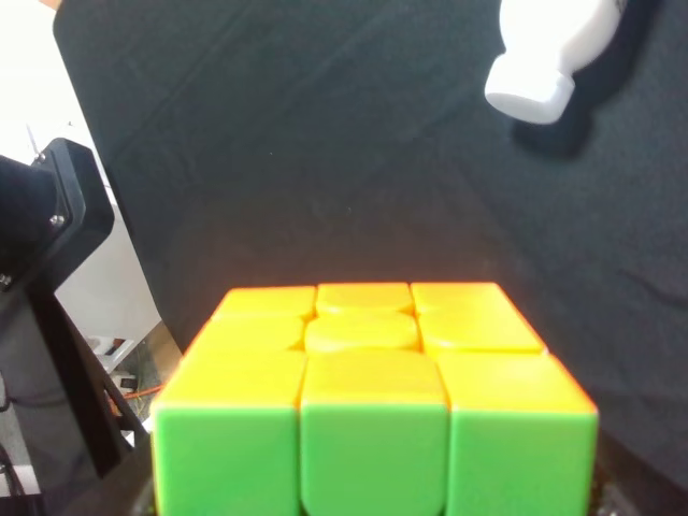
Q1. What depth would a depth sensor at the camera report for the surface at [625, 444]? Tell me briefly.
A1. The camera is 29.2cm from the surface at [625, 444].

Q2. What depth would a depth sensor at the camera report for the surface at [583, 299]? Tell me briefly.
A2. The camera is 31.4cm from the surface at [583, 299].

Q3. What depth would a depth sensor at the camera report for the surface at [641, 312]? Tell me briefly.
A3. The camera is 29.9cm from the surface at [641, 312].

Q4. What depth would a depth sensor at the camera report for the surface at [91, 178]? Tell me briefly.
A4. The camera is 51.2cm from the surface at [91, 178].

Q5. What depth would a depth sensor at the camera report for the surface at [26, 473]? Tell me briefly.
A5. The camera is 55.9cm from the surface at [26, 473].

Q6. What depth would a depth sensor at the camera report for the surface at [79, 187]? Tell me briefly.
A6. The camera is 49.3cm from the surface at [79, 187].

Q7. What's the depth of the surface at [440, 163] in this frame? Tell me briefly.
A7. I'd estimate 36.9cm.

